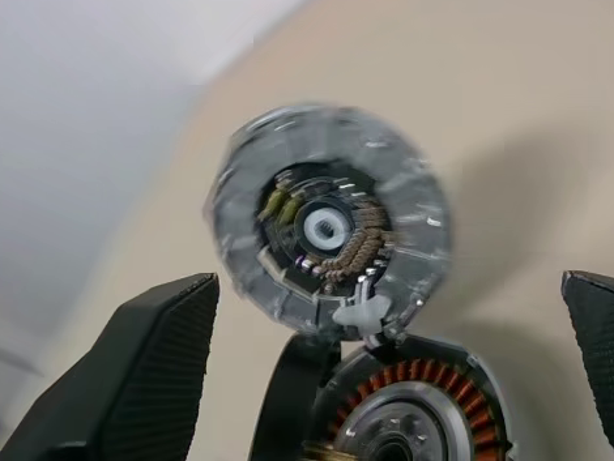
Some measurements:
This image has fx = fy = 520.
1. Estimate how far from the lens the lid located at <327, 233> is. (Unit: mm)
181 mm, roughly.
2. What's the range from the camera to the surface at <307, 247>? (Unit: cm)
Approximately 18.5 cm.
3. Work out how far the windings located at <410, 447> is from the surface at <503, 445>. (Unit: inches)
It comes to 1.2 in.
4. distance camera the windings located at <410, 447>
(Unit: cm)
That's 16.0 cm.
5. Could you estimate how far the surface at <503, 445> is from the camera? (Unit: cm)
The depth is 13.9 cm.
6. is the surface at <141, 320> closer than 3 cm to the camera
no
